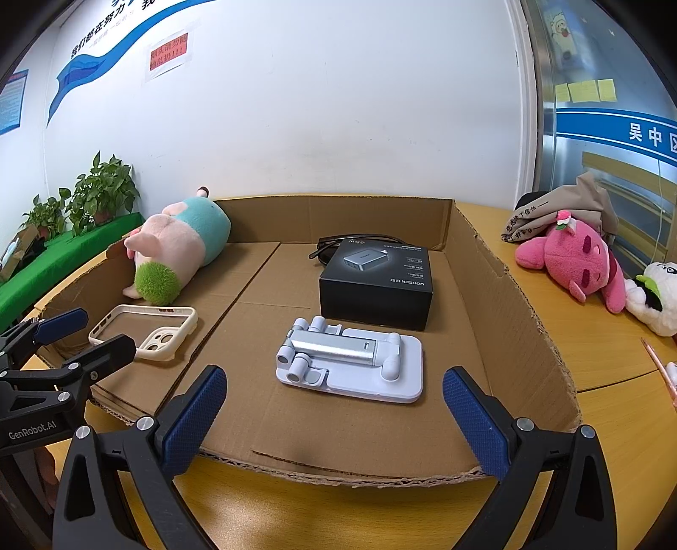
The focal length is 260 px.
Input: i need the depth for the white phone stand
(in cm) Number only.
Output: 18.2
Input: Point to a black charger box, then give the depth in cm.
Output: (377,283), 22.5 cm
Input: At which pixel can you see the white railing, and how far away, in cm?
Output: white railing not found
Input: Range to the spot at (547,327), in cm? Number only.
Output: 23.6
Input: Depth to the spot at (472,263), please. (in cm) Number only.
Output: 25.5
